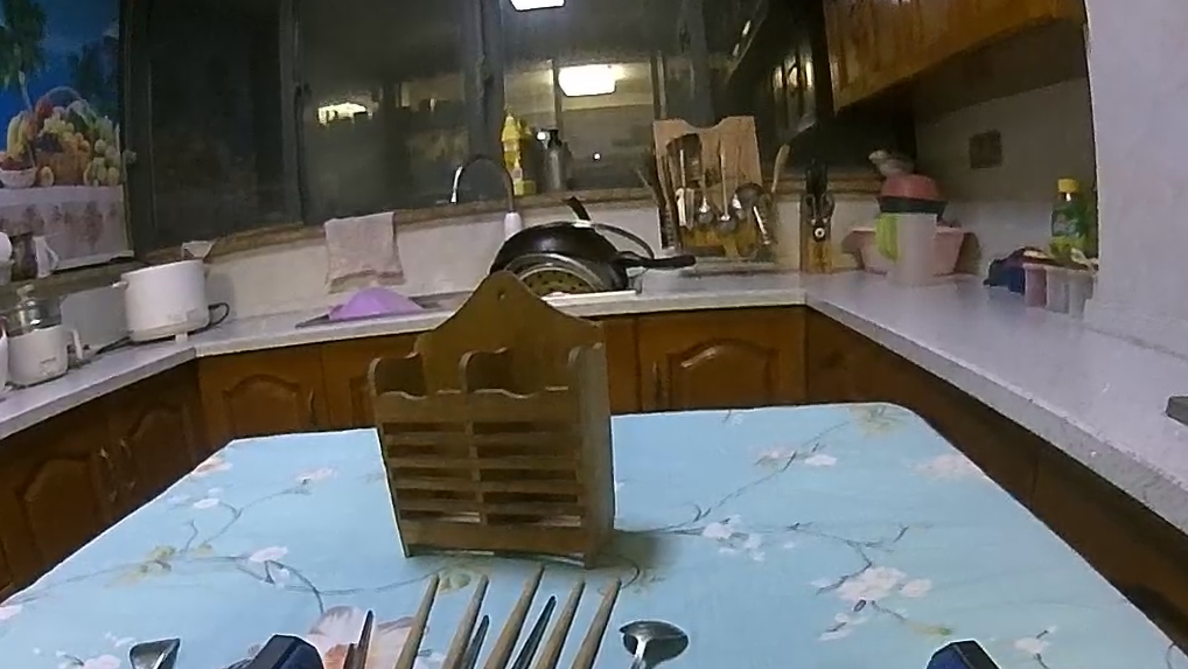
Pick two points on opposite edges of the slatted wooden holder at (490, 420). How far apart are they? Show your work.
True size ≈ 17.8 cm
Edges: (483, 282), (499, 553)
Size in the image = √((499 - 483)² + (553 - 282)²) = 271 px
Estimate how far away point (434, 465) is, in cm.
43.9
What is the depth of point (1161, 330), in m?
0.683
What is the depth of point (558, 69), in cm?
186.9
